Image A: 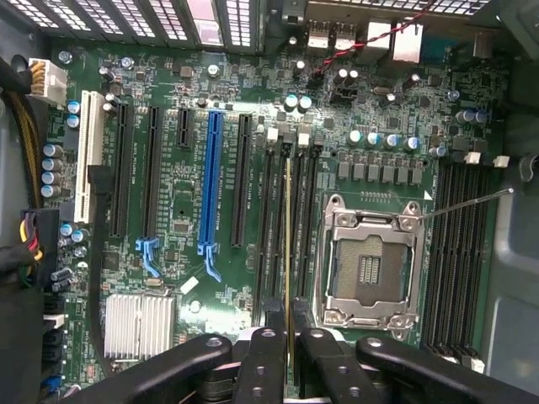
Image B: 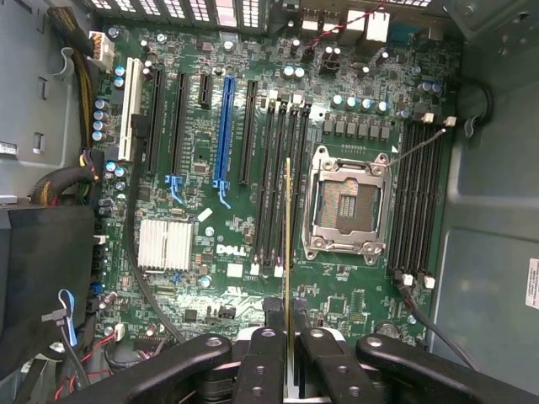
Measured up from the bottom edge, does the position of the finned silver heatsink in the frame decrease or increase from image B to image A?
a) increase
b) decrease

b

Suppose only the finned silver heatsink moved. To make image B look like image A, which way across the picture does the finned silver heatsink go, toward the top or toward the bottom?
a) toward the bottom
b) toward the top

a

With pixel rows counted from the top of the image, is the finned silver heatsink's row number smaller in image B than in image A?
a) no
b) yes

b

